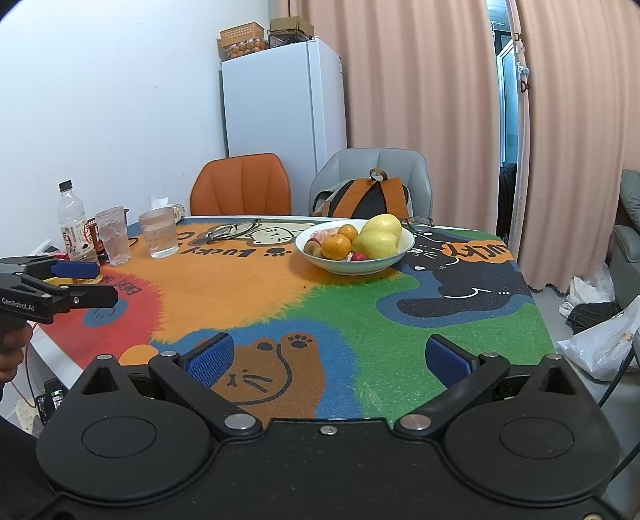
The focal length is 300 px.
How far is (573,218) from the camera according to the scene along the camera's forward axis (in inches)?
52.89

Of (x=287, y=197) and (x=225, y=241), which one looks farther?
(x=287, y=197)

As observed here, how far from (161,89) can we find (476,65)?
1.602 m

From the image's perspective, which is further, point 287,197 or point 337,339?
point 287,197

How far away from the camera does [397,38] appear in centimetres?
131.3

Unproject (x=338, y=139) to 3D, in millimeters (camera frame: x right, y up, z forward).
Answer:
(55, 659, 1475)

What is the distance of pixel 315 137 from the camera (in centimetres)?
127.0

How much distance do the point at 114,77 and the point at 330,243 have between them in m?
1.058

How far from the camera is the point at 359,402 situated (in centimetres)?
24.3

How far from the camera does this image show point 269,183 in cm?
129.7

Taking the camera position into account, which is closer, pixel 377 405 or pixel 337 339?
pixel 377 405

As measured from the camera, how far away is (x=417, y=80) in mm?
1393

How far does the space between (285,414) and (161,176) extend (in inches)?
45.87

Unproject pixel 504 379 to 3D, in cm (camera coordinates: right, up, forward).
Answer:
(5.4, -3.5, 7.5)

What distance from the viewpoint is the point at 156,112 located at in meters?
0.964

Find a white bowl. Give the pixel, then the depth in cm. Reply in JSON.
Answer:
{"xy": [384, 262], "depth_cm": 42.9}

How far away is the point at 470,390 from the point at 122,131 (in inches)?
48.15

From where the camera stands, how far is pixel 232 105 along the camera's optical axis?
4.262ft

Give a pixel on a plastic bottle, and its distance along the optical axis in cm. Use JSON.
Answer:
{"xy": [74, 222], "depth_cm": 41.9}
